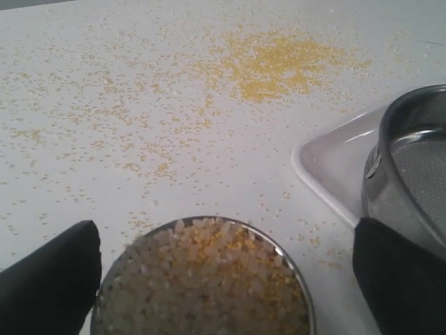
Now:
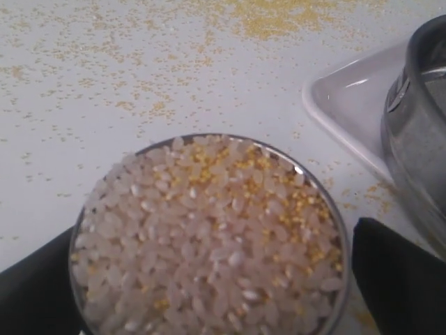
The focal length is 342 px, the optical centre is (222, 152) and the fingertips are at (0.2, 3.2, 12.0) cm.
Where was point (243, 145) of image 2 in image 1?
[233, 228]
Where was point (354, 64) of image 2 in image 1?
[339, 128]
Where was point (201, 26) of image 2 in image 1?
[202, 89]
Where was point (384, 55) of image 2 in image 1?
[366, 119]
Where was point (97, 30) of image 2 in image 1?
[108, 94]
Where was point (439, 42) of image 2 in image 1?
[413, 110]
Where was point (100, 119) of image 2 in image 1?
[109, 180]
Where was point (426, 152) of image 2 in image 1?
[396, 221]
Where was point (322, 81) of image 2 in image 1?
[309, 145]
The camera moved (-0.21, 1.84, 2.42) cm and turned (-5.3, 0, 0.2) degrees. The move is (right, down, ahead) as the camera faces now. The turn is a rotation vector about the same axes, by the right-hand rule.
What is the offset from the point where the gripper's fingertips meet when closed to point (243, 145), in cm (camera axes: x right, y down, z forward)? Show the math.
In image 1: (233, 228)
Lens distortion: small
Without the rotation = (233, 228) rotated by (5.3, 0, -0.2) degrees = (233, 195)
Disparity in y = 195 - 145 = 50 px
Pixels from centre = 195 - 152 = 43 px
Depth = (focal length * move down - pixels from centre * move ahead) / disparity = (342 * 1.84 - 43 * 2.42) / 50 = (629.28 - 104.06) / 50 = 525.22 / 50 = 10.5 cm
Right of the camera = (x - centre x) * depth / focal length = (243 - 222) * 10.5 / 342 = 0.6 cm
Down from the camera = (y - centre y) * depth / focal length = (145 - 152) * 10.5 / 342 = -0.2 cm
Offset = (right, down, depth) - fingertips = (0.6, -0.2, 10.5) - (0.2, 3.2, 12.0) = (0.4, -3.4, -1.5) cm
Would closing now pinch that exact spot? no
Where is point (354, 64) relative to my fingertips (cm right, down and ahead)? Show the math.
In image 1: (339, 128)
Lens distortion: small
Without the rotation = (339, 128) rotated by (5.3, 0, -0.2) degrees = (340, 95)
Disparity in y = 95 - 64 = 31 px
Pixels from centre = 95 - 152 = -57 px
Depth = (focal length * move down - pixels from centre * move ahead) / disparity = (342 * 1.84 - (-57) * 2.42) / 31 = (629.28 - (-137.94)) / 31 = 767.22 / 31 = 24.7 cm
Right of the camera = (x - centre x) * depth / focal length = (354 - 222) * 24.7 / 342 = 9.5 cm
Down from the camera = (y - centre y) * depth / focal length = (64 - 152) * 24.7 / 342 = -6.4 cm
Offset = (right, down, depth) - fingertips = (9.5, -6.4, 24.7) - (0.2, 3.2, 12.0) = (9.3, -9.6, 12.7) cm
Would closing now pinch that exact spot? no
